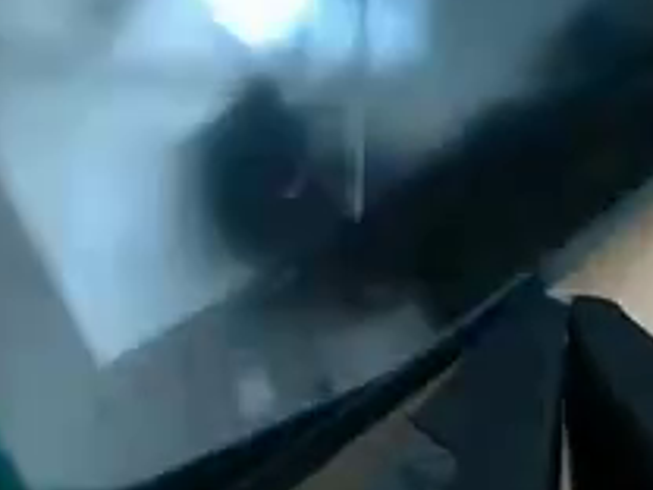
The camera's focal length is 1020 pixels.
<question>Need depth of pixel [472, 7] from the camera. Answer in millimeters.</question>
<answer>The camera is separated from pixel [472, 7] by 119 millimeters.</answer>
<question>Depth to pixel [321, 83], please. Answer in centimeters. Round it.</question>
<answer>From where the picture was taken, pixel [321, 83] is about 11 centimeters away.</answer>
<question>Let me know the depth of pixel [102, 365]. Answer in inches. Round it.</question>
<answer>In camera coordinates, pixel [102, 365] has a depth of 4 inches.</answer>
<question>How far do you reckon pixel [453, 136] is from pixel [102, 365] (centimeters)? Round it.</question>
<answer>A string stretched from pixel [453, 136] to pixel [102, 365] would measure 5 centimeters.</answer>
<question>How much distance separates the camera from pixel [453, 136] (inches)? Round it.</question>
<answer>The estimated depth of pixel [453, 136] from the camera is 5 inches.</answer>
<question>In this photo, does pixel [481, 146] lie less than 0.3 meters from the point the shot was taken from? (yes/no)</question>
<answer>yes</answer>
